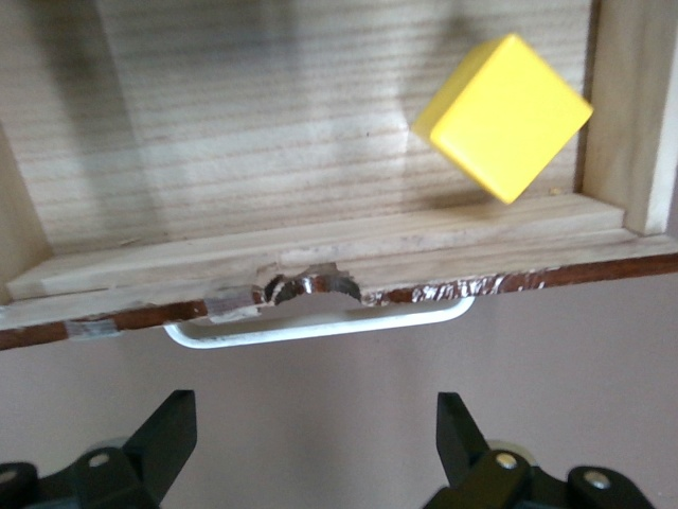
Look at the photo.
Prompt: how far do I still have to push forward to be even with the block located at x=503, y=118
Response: Around 0.014 meters

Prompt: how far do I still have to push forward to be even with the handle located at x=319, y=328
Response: Around 0.059 meters

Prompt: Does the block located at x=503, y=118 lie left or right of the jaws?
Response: Right

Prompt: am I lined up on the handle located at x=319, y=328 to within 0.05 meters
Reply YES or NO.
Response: YES

